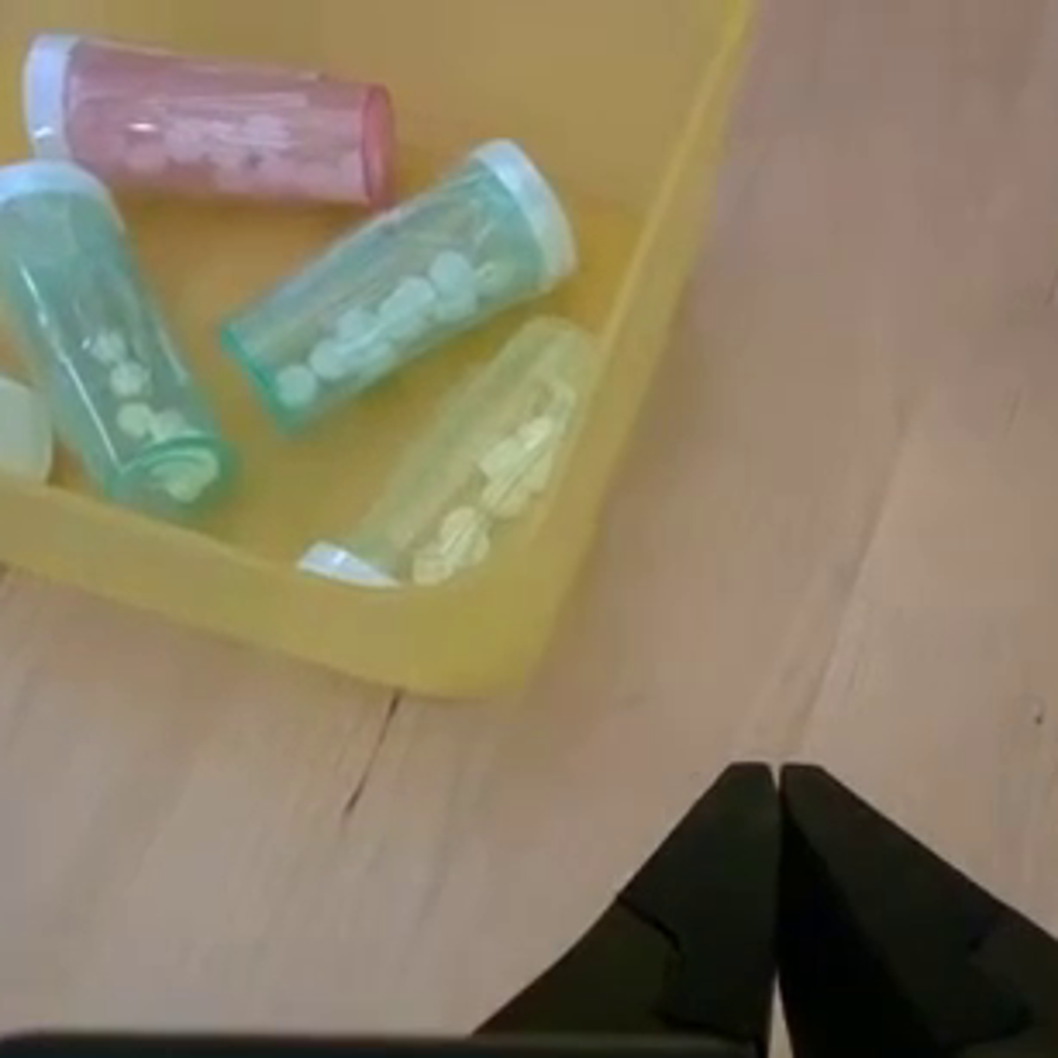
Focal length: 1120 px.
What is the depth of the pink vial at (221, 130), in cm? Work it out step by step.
Real size: about 6.6 cm
Edges: (27, 102), (392, 155)
Size in pixels = sqrt((392 - 27)^2 + (155 - 102)^2) = 369 px
Distance from the camera = focal length * real size / size in pixels = 1120 * 6.6 / 369 = 20.0 cm
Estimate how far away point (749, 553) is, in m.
0.207
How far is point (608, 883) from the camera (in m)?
0.185
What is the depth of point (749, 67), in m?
0.250
